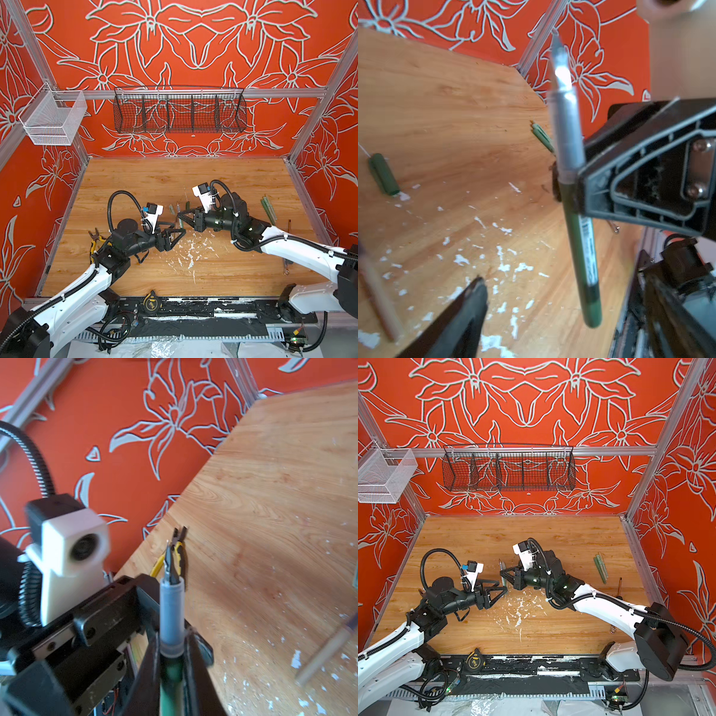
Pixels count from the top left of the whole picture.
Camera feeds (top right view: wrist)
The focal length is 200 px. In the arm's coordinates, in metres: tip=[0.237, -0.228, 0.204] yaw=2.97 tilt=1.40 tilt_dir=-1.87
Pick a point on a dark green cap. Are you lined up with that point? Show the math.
Dark green cap: at (384, 175)
Spot straight below the gripper: (560, 288)
Gap right in the picture ~ -0.143 m
Gap up in the picture ~ 0.155 m
Picture right, in the arm's axes = (cos(yaw), sin(yaw)) = (cos(2.97), sin(2.97)) = (-0.985, 0.171)
Picture up, in the arm's axes = (-sin(yaw), cos(yaw)) = (-0.171, -0.985)
Move = gap right * picture right + gap up * picture up = -0.143 * (-0.985, 0.171) + 0.155 * (-0.171, -0.985) = (0.114, -0.177) m
Goal = tip + move = (0.237, -0.228) + (0.114, -0.177) = (0.351, -0.405) m
Distance to move = sqrt(0.114**2 + (-0.177)**2) = 0.211 m
Lined up (within 0.02 m)? 0.211 >= 0.02, so no
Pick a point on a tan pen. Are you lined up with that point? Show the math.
Tan pen: at (369, 279)
Spot straight below the gripper: (560, 288)
Gap right in the picture ~ -0.091 m
Gap up in the picture ~ 0.051 m
Picture right, in the arm's axes = (cos(yaw), sin(yaw)) = (cos(2.97), sin(2.97)) = (-0.985, 0.171)
Picture up, in the arm's axes = (-sin(yaw), cos(yaw)) = (-0.171, -0.985)
Move = gap right * picture right + gap up * picture up = -0.091 * (-0.985, 0.171) + 0.051 * (-0.171, -0.985) = (0.081, -0.066) m
Goal = tip + move = (0.237, -0.228) + (0.081, -0.066) = (0.318, -0.294) m
Distance to move = sqrt(0.081**2 + (-0.066)**2) = 0.104 m
Lined up (within 0.02 m)? 0.104 >= 0.02, so no
